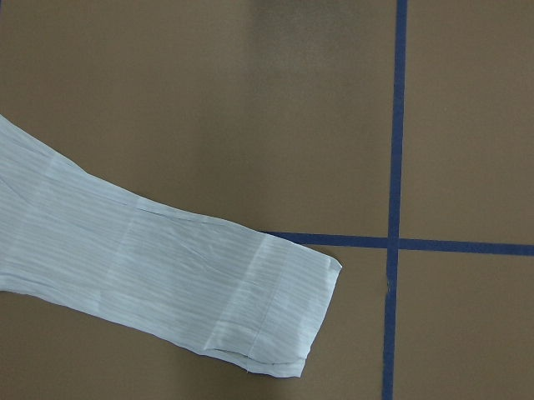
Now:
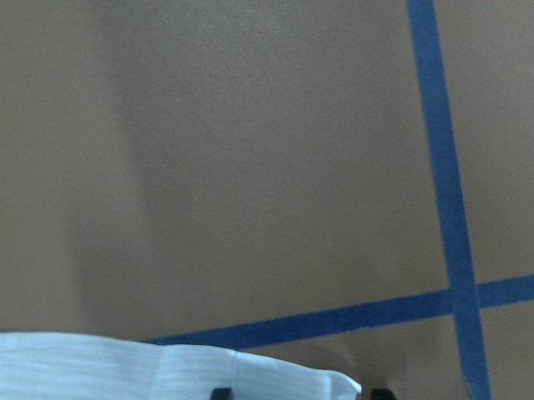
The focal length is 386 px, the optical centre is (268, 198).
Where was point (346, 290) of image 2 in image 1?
[345, 229]
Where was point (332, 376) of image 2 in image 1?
[331, 259]
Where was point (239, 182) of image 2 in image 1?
[311, 176]
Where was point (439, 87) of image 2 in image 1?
[399, 156]
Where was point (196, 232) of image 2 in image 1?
[289, 192]
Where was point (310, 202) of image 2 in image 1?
[338, 190]
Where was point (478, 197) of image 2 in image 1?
[407, 203]
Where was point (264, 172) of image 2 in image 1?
[322, 174]
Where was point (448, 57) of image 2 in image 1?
[405, 145]
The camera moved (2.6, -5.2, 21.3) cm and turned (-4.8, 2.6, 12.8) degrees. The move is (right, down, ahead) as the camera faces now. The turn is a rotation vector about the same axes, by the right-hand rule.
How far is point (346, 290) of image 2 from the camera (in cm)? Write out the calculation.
In image 1: (345, 229)
Lens distortion: small
With the camera's turn undone = (345, 229) rotated by (4.8, -2.6, -12.8) degrees = (328, 181)
Disparity in y = 181 - 290 = -109 px
Pixels from centre = 181 - 198 = -17 px
Depth = (focal length * move down - pixels from centre * move ahead) / disparity = (386 * (-5.2) - (-17) * 21.3) / (-109) = (-2007.2 - (-362.1)) / (-109) = -1645.1 / (-109) = 15.1 cm
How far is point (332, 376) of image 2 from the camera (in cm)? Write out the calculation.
In image 1: (331, 259)
Lens distortion: small
With the camera's turn undone = (331, 259) rotated by (4.8, -2.6, -12.8) degrees = (321, 213)
Disparity in y = 213 - 376 = -163 px
Pixels from centre = 213 - 198 = 15 px
Depth = (focal length * move down - pixels from centre * move ahead) / disparity = (386 * (-5.2) - 15 * 21.3) / (-163) = (-2007.2 - 319.5) / (-163) = -2326.7 / (-163) = 14.3 cm
